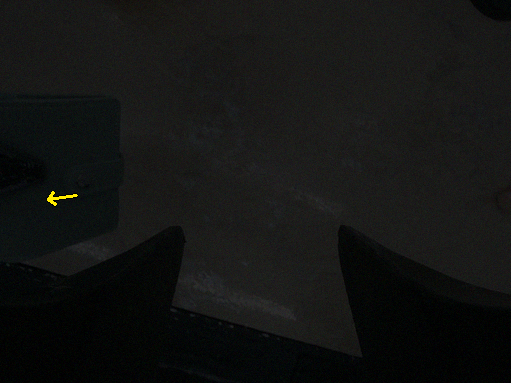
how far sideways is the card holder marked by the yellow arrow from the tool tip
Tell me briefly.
Looks like 12.9cm left.
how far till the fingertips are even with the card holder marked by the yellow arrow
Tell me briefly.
Looks like 3.8cm.
